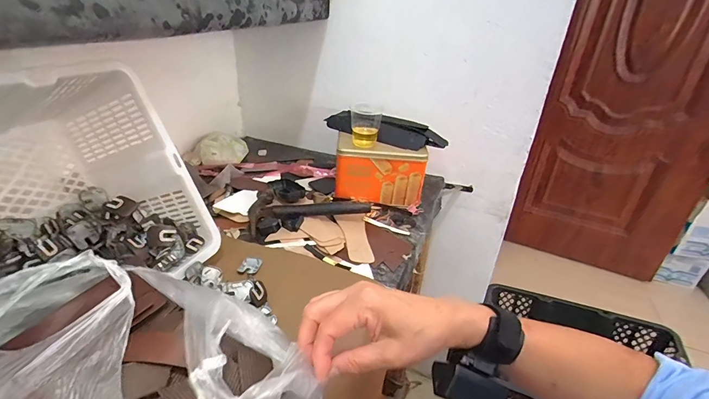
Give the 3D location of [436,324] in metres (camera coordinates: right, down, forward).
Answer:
(0.069, 0.105, 0.304)

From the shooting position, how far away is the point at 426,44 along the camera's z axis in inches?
32.19

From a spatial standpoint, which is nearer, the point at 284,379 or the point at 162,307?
the point at 284,379

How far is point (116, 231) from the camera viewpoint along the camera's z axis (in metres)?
0.517

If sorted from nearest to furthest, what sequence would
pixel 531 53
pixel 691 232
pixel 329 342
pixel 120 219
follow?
pixel 329 342, pixel 120 219, pixel 531 53, pixel 691 232

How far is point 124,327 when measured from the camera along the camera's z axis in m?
0.293

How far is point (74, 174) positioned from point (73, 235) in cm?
10.8

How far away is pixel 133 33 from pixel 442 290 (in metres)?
0.996

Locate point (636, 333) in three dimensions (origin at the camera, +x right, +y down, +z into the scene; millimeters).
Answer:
(801, 380, 1025)

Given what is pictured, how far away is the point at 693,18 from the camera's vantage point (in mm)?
1296

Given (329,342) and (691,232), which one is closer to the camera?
(329,342)

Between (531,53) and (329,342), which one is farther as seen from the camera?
(531,53)

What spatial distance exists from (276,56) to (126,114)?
51.0cm

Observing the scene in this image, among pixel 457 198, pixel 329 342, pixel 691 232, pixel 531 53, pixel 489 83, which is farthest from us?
pixel 691 232

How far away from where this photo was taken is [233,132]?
41.89 inches

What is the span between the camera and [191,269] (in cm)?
50.0

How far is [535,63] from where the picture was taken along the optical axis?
0.721 m

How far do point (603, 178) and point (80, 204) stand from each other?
2068mm

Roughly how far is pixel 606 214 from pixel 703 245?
0.441 m

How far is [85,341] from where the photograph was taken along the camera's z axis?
0.873 feet

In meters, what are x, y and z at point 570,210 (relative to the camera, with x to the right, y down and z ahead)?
(1.157, 0.060, 1.930)

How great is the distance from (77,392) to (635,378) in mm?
456

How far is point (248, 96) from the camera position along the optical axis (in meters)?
1.031
